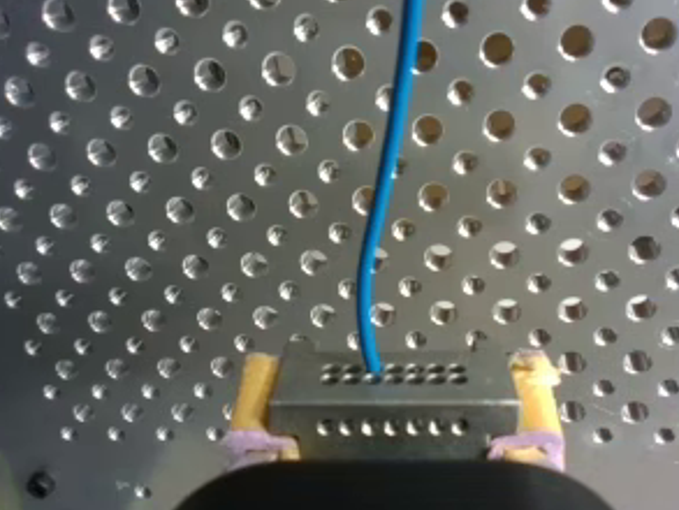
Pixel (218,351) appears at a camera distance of 24.6 cm.
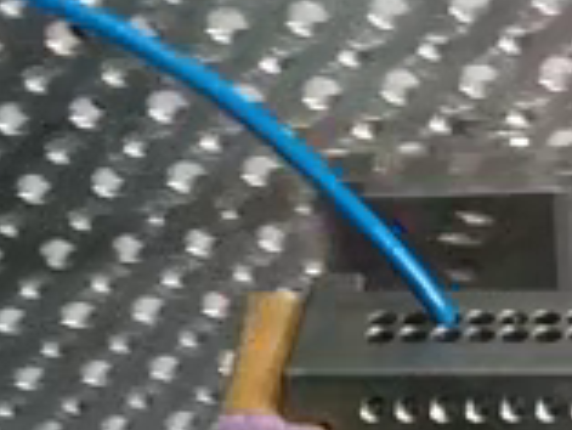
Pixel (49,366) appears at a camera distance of 33.7 cm.
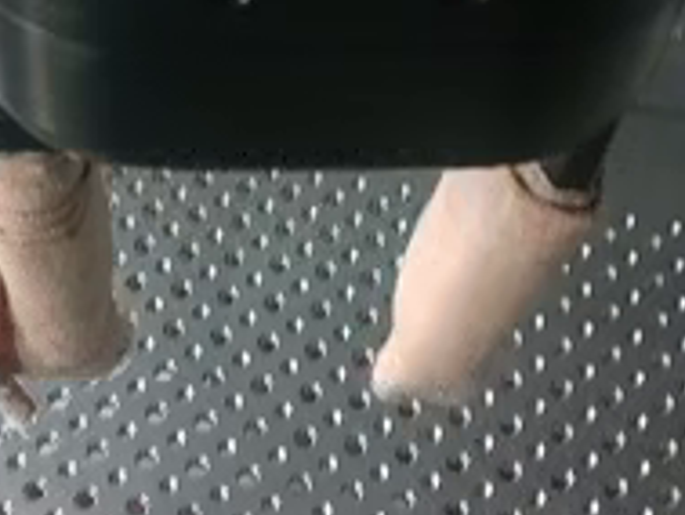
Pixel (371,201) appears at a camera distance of 51.3 cm.
